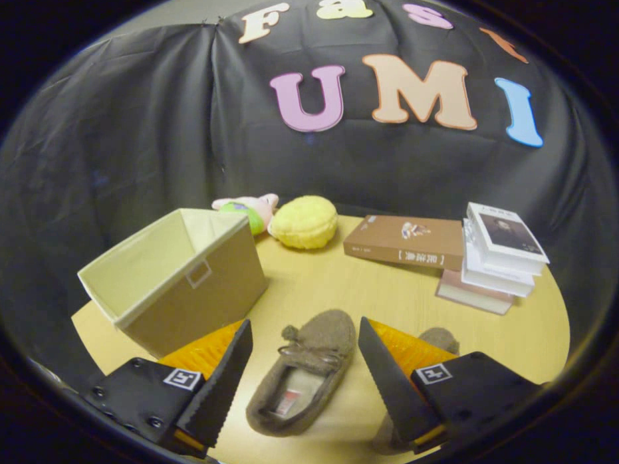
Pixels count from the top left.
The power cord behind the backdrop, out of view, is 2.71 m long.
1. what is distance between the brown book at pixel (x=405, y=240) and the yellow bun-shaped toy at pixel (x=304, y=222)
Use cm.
22.5cm or so.
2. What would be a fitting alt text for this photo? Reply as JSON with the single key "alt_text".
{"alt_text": "A gripper above a table with a pair of shoes, a storage bin, soft toys and books, in front of a black backdrop with colorful letters"}
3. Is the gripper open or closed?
It is open.
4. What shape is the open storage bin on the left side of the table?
The bin is a rectangular box.
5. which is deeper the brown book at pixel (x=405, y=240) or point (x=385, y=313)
The brown book at pixel (x=405, y=240), it's more distant.
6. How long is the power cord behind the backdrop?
2.71 m
